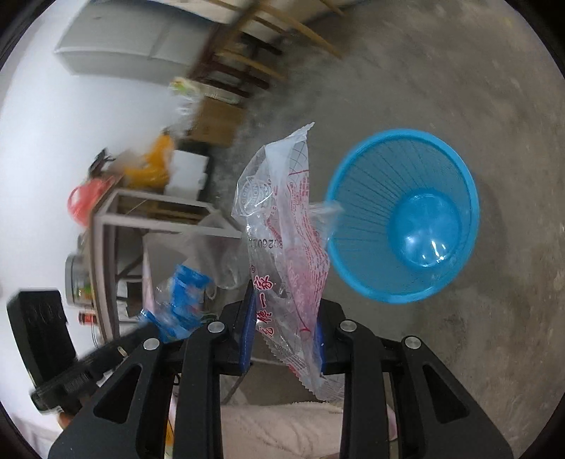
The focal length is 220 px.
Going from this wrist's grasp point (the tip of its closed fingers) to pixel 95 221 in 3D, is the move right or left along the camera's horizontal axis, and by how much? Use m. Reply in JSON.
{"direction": "left", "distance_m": 0.749}

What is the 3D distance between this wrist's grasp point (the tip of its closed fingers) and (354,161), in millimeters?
282

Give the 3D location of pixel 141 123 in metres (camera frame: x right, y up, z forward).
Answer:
(-1.301, 1.032, 1.522)

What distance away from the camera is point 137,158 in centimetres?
163.5

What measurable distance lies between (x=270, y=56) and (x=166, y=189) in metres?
1.23

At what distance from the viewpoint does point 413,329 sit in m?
0.39

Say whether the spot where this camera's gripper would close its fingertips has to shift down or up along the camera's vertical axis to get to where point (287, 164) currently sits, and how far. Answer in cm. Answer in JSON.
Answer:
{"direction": "up", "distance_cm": 6.8}

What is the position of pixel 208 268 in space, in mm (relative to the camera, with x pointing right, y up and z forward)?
(-406, -196, 1168)

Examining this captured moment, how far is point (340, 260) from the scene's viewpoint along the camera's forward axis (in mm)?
315

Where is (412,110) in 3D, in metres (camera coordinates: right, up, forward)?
(0.340, 0.317, 0.414)

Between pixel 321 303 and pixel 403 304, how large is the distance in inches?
17.00

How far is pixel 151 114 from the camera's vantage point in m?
1.54

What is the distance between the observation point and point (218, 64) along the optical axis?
2.671 ft

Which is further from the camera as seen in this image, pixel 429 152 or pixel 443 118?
pixel 443 118

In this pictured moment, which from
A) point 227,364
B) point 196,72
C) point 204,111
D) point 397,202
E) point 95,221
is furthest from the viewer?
point 204,111

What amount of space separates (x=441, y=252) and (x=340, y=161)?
1.289 ft

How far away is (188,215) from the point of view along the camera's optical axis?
1.51 m

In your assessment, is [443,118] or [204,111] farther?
[204,111]

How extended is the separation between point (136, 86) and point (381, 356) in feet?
7.71

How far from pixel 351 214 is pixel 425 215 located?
6.94 inches

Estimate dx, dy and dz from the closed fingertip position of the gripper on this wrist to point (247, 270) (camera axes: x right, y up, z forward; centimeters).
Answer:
(-15.7, -13.5, 86.1)

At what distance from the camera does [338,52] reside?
1.970 ft

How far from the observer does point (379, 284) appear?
0.939ft

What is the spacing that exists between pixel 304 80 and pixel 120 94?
1.77 metres

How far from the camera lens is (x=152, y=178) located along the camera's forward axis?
1.44 meters

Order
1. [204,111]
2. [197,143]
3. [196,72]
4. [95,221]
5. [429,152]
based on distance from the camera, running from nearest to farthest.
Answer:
1. [429,152]
2. [95,221]
3. [196,72]
4. [204,111]
5. [197,143]
